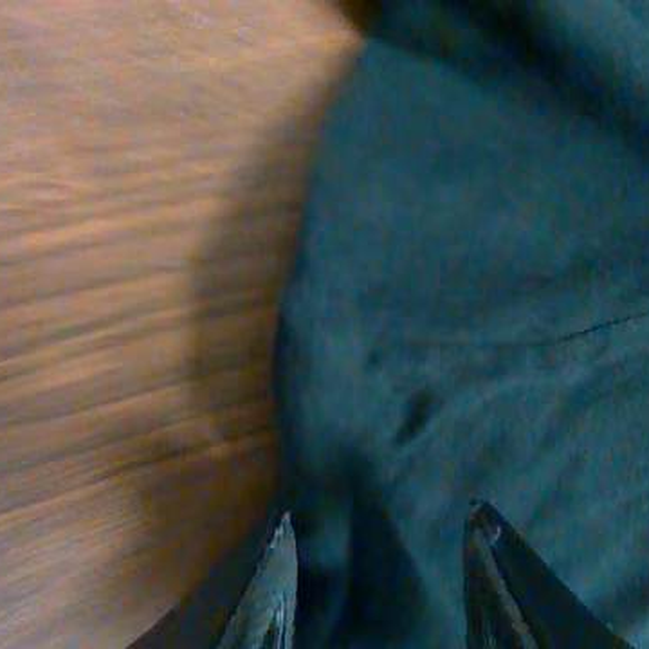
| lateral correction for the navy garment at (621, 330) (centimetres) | right 5.3 |
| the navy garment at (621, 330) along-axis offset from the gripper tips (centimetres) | 4.6 |
